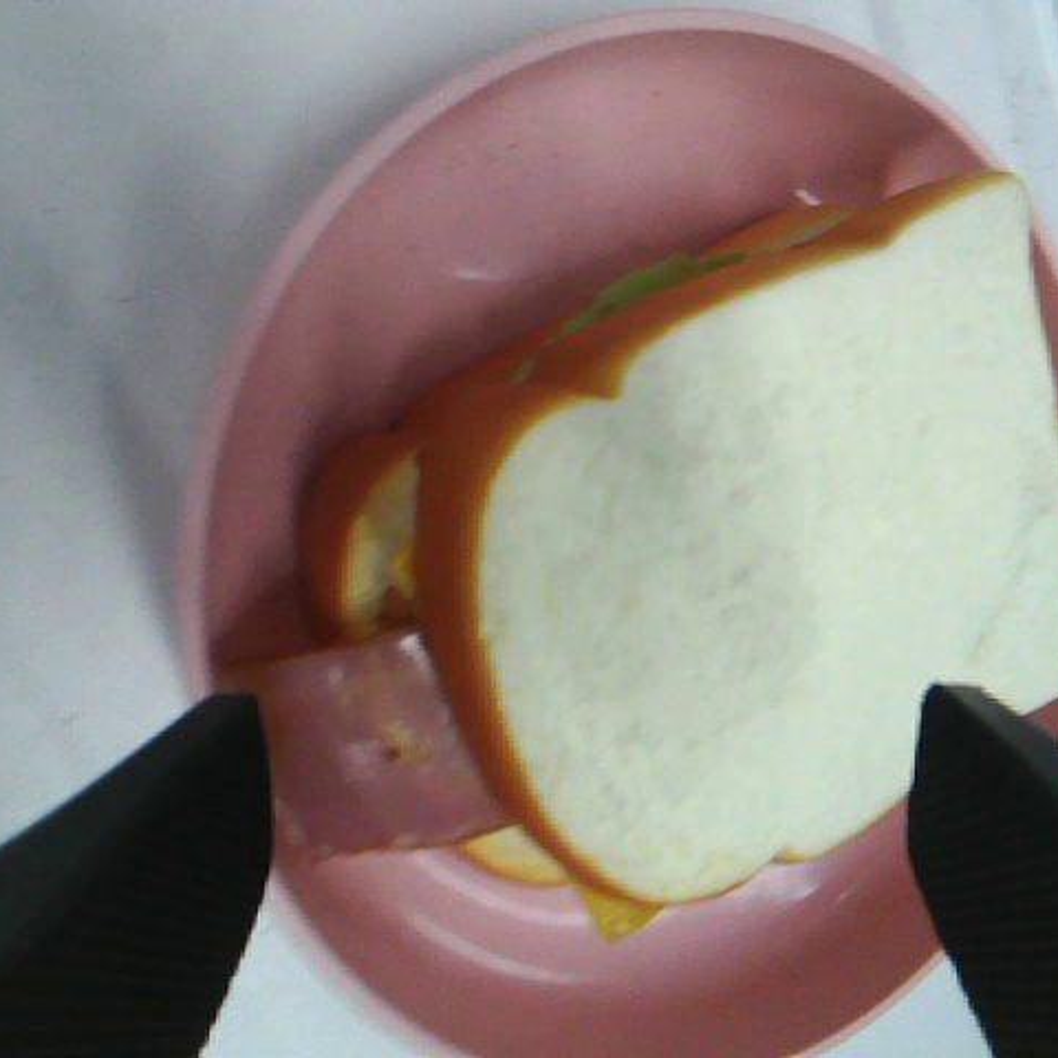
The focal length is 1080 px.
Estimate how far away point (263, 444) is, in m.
0.183
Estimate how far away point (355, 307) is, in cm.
18.9
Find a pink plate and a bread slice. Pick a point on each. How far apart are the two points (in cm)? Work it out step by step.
Pink plate: at (609, 144), depth ≈ 20.8 cm
Bread slice: at (765, 505), depth ≈ 17.9 cm
Difference across the image ≈ 7.3 cm
Depth difference = 20.8 - 17.9 = 2.9 cm
Distance = √(difference across the image² + depth difference²) = √(7.3² + 2.9²) = 7.9 cm
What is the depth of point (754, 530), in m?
0.179
